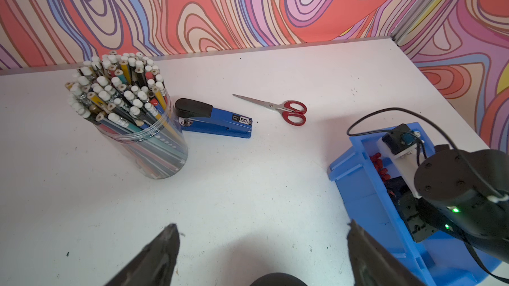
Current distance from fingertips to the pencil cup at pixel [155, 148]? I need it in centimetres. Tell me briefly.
Around 21.7 cm to the pencil cup at pixel [155, 148].
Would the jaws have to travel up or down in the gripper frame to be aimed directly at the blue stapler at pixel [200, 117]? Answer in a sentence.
In the end effector's frame, pointing straight at the blue stapler at pixel [200, 117] requires the gripper to move down.
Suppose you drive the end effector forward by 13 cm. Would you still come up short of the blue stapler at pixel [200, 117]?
yes
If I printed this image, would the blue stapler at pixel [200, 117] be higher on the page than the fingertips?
Yes.
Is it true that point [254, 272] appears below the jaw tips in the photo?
Yes.
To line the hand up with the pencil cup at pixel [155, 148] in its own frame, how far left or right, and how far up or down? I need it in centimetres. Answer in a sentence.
The sideways and vertical offset from the gripper's axis to the pencil cup at pixel [155, 148] is 14.3 cm left and 5.2 cm down.
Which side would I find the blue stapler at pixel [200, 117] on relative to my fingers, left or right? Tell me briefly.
The blue stapler at pixel [200, 117]? left.
